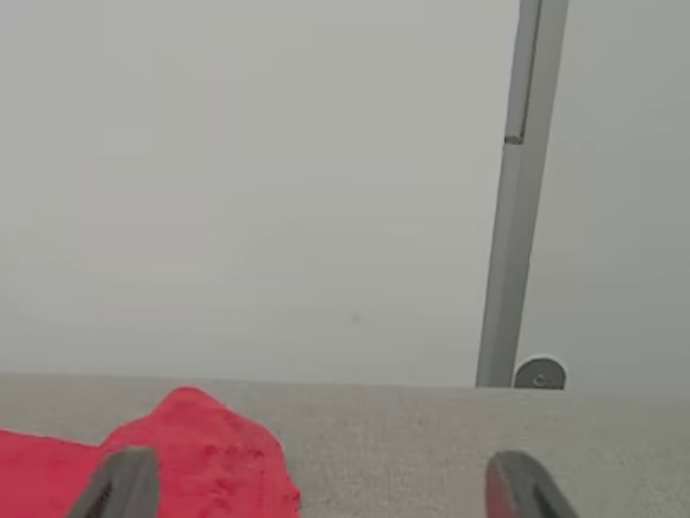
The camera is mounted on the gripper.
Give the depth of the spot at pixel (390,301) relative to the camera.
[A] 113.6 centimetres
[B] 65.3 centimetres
B
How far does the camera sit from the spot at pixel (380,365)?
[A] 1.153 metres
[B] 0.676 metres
B
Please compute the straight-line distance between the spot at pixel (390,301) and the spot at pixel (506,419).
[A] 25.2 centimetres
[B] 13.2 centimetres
A
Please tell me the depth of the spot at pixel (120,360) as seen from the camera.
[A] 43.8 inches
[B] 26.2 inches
B
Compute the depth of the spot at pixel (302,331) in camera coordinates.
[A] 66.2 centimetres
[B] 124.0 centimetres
A
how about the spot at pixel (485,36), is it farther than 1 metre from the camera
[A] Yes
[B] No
B
